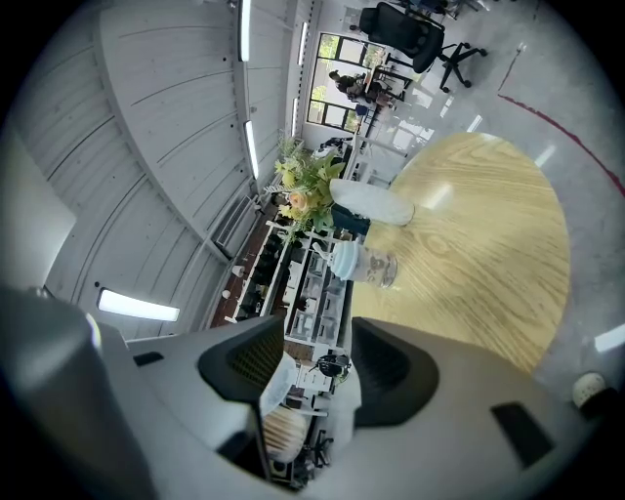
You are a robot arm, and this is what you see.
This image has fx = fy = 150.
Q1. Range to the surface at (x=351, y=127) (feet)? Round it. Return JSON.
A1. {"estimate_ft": 14}

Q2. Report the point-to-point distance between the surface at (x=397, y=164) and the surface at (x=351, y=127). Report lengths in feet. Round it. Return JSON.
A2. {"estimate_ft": 13}

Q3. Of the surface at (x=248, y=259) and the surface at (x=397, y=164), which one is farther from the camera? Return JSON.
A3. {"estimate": "surface at (x=248, y=259)"}

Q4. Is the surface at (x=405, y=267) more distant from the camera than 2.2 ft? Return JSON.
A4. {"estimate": false}

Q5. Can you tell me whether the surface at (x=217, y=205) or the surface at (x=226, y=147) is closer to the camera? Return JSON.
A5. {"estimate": "surface at (x=226, y=147)"}

